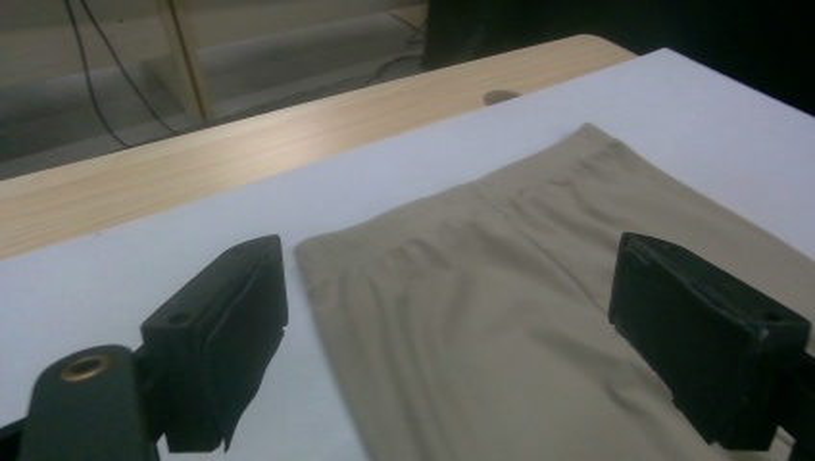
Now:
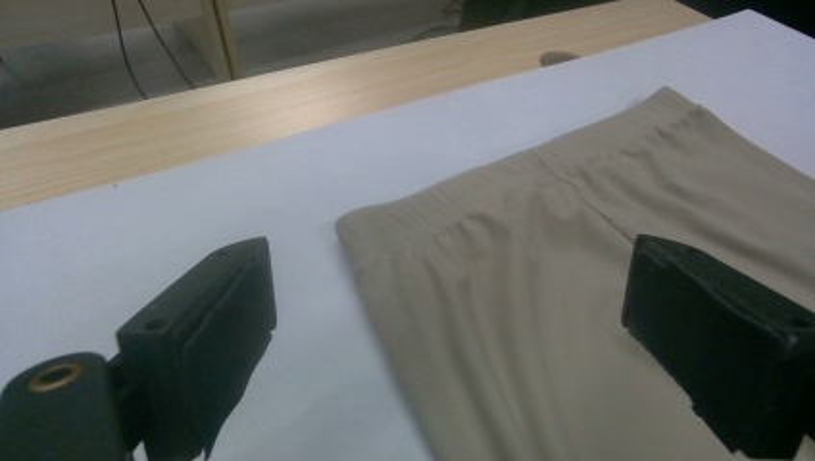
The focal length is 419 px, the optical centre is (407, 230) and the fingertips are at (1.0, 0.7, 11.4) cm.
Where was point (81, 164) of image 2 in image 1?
[62, 214]
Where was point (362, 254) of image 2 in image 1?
[315, 276]
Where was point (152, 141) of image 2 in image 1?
[130, 189]
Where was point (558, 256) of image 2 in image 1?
[489, 275]
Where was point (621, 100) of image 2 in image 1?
[551, 135]
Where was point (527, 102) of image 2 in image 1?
[469, 140]
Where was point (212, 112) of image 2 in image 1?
[187, 159]
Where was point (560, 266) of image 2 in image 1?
[490, 283]
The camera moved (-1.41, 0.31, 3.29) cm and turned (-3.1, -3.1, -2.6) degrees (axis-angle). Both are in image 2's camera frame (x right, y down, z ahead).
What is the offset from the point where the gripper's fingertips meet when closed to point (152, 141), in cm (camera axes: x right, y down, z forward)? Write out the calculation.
Same point in image 1: (130, 189)
Lens distortion: small, but the parallax is too slight for a reliable depth
Depth ≈ 26.3 cm
Right of the camera ≈ -16.2 cm
Down from the camera ≈ -5.7 cm
From the fingertips = (right, down, depth) − fingertips = (-16.2, -5.7, 26.3) − (1.0, 0.7, 11.4) = (-17.2, -6.4, 14.9) cm
Would closing now pinch that exact spot? no
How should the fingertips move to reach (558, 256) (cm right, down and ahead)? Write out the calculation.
Same point in image 1: (489, 275)
Lens distortion: small
Corrected for the turn = (489, 275) rotated by (3.1, 3.1, 2.6) degrees = (511, 257)
Parallax in x = 511 − 558 = -47 px
Pixels from centre = 511 − 407 = 104 px
Depth = (focal length × move right − pixels from centre × move ahead) / parallax = (419 × (-1.41) − 104 × 3.29) / (-47) = (-590.79 − 342.16) / (-47) = -932.95 / (-47) = 19.9 cm
Right of the camera = (x − centre x) × depth / focal length = (558 − 407) × 19.9 / 419 = 7.2 cm
Down from the camera = (y − centre y) × depth / focal length = (256 − 230) × 19.9 / 419 = 1.2 cm
From the fingertips = (right, down, depth) − fingertips = (7.2, 1.2, 19.9) − (1.0, 0.7, 11.4) = (6.2, 0.5, 8.5) cm
Would closing now pinch that exact spot? no
